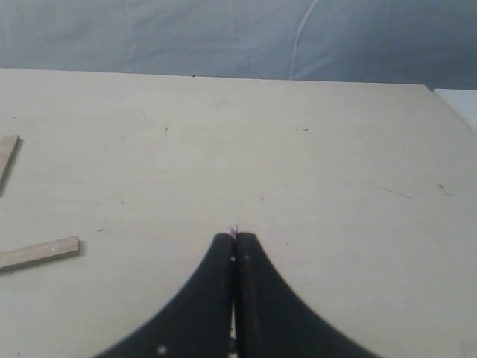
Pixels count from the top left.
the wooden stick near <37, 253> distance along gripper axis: 17.9 centimetres
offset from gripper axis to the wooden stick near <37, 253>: 17.3 centimetres left, then 11.6 centimetres down
